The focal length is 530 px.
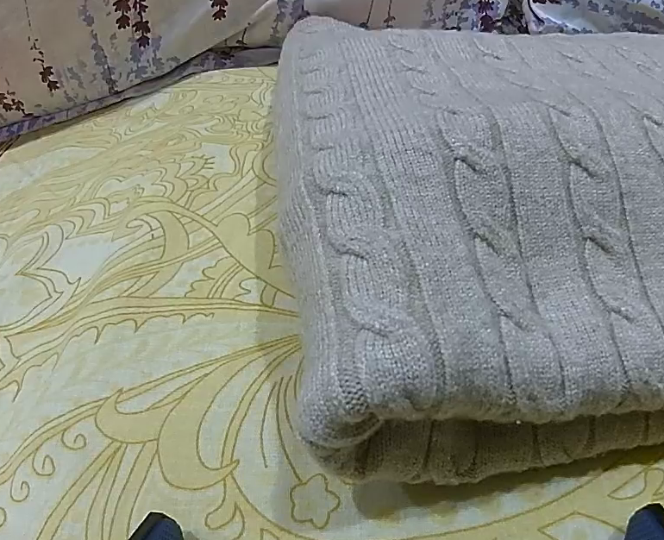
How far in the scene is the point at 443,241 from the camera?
10.5 centimetres

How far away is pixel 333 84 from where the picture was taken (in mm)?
156

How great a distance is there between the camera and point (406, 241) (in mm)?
104

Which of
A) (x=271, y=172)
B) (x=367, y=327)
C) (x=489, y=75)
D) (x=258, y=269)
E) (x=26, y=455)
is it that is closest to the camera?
(x=367, y=327)

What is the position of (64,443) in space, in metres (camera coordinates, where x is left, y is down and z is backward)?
(0.075, 0.043, -0.127)

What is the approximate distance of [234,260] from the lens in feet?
0.571

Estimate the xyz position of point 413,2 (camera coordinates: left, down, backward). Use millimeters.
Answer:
(-42, -161, -286)

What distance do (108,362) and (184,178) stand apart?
0.096m

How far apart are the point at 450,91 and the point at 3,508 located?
0.537 feet

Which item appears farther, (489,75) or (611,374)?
(489,75)

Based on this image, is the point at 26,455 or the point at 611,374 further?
the point at 26,455

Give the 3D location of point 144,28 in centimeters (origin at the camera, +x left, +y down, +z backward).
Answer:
(11.6, -14.9, -28.7)

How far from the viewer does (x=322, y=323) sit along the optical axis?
9.6 cm

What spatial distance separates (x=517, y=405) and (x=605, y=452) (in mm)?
42

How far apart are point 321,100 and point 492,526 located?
121mm

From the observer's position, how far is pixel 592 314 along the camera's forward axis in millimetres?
102

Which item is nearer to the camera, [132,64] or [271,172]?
[271,172]

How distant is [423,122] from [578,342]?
0.062 meters

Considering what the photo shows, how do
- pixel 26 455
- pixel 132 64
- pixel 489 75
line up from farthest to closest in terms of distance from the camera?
pixel 132 64 > pixel 489 75 > pixel 26 455

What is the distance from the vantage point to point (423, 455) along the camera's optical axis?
10.1 cm

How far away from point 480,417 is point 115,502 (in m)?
0.089

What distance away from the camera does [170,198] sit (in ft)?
0.682

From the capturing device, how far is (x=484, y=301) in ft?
0.321
